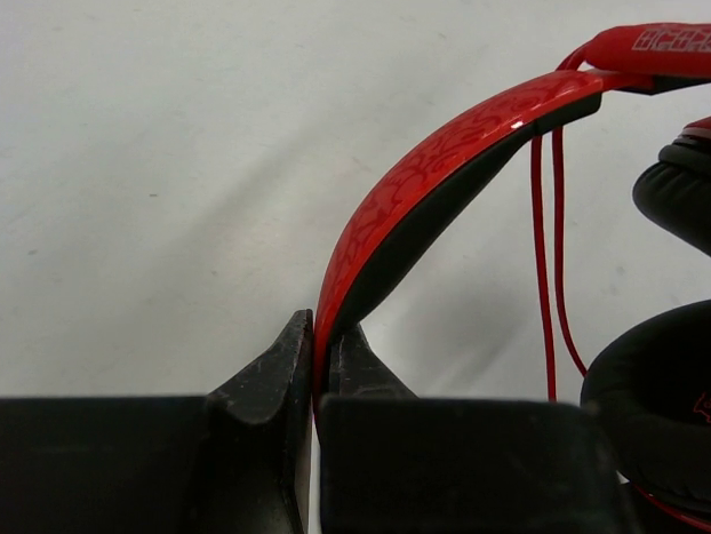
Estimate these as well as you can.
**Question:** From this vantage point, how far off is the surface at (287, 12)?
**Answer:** about 0.285m

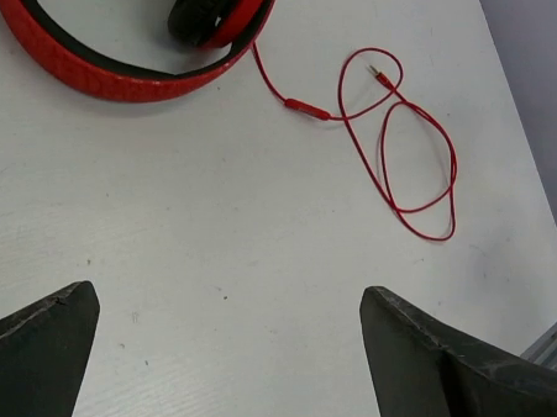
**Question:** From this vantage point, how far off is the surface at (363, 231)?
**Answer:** about 0.456m

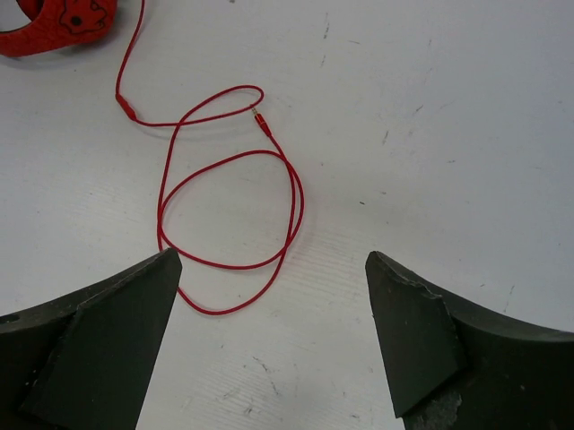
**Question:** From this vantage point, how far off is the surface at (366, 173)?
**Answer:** about 0.320m

